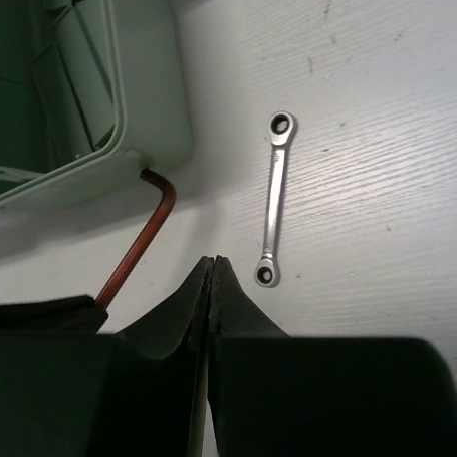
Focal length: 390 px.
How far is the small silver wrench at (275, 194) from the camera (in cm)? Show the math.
True span ≈ 13.9 cm
Edge pixels: (267, 287), (284, 111)
Span in the image = sqrt((284 - 267)^2 + (287 - 111)^2) = 177 px
Depth = focal length * true span / span in the image = 390 * 13.9 / 177 = 30.6 cm
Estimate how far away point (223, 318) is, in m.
0.09
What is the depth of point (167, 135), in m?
0.31
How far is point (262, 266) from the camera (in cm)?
31.4
